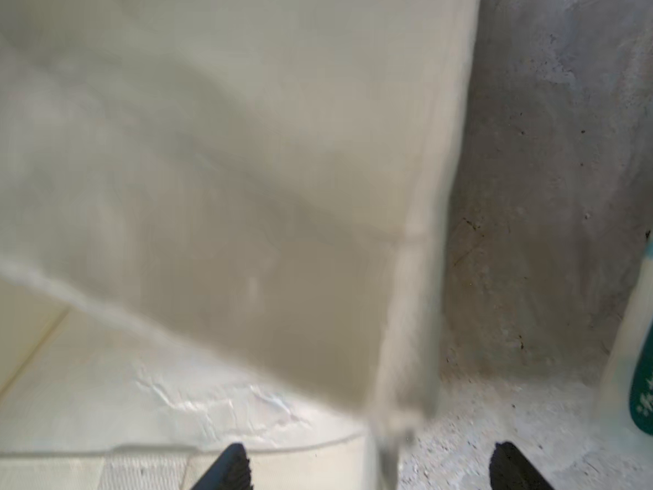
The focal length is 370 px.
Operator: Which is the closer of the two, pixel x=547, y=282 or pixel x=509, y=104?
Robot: pixel x=547, y=282
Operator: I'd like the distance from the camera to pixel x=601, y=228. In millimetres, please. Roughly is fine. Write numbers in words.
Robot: one hundred seventy-five millimetres
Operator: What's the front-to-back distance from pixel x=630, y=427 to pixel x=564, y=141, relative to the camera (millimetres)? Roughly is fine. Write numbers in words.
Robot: seventy-eight millimetres
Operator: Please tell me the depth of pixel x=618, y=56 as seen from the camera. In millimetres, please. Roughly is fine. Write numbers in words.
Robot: one hundred eighty-six millimetres
